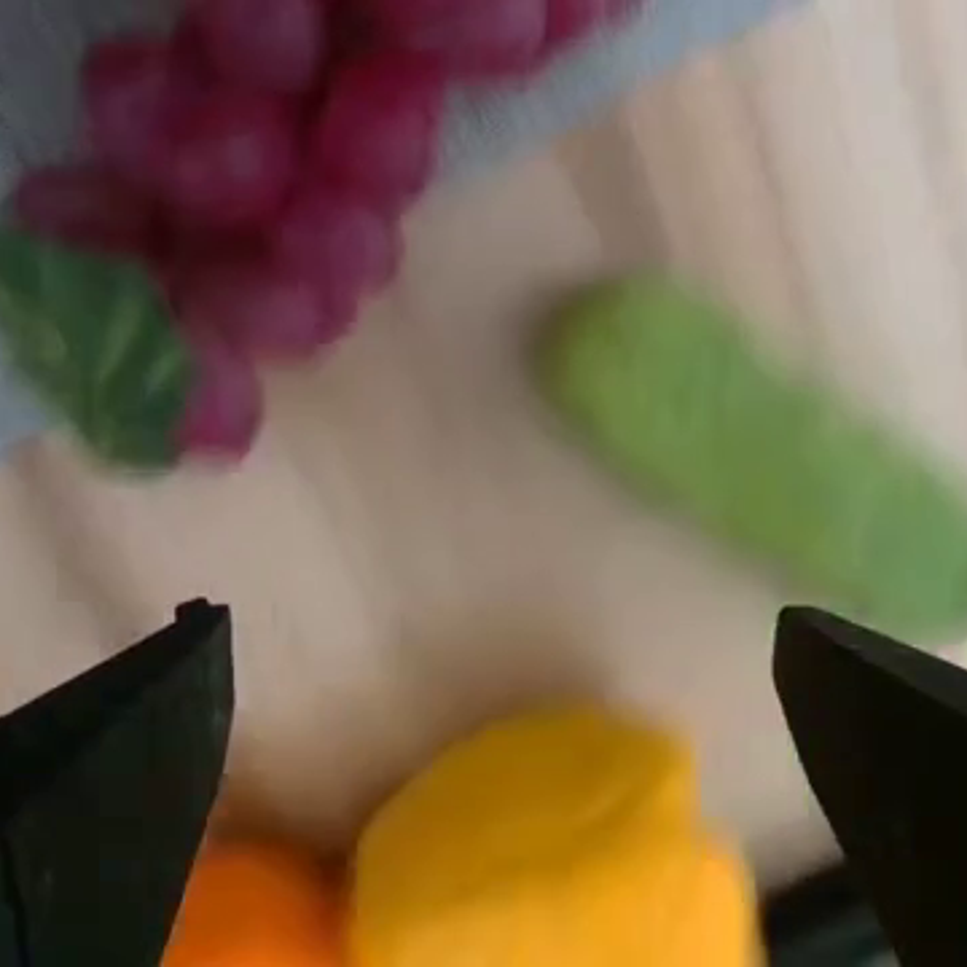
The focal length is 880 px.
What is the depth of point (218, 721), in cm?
9.7
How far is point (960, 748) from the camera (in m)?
0.08
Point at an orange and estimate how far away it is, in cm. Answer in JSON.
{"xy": [243, 909], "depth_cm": 17.7}
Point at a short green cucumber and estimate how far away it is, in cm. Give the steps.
Location: (780, 466)
Endpoints: (720, 539), (824, 386)
Span in the image = sqrt((824 - 720)**2 + (539 - 386)**2) = 185 px
Actual span ~ 3.6 cm
Distance from the camera = focal length * actual span / span in the image = 880 * 3.6 / 185 = 17.1 cm
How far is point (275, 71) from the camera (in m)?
0.13
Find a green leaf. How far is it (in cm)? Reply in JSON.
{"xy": [106, 345], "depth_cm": 13.4}
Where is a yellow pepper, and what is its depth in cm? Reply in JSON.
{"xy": [538, 847], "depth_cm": 15.8}
